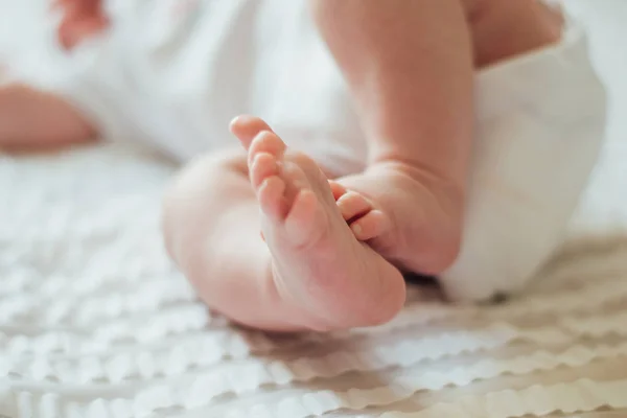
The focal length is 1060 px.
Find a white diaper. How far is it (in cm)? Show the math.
Position in the image: (527, 165)
Opposite edges: (483, 299), (575, 23)
Size in the image = sqrt((575 - 483)^2 + (299 - 23)^2) = 291 px
True size ≈ 13.0 cm
Depth = focal length * true size / size in the image = 1060 * 13.0 / 291 = 47.4 cm
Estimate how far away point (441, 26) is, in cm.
44.4
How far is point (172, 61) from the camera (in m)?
0.64
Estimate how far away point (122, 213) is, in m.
0.56
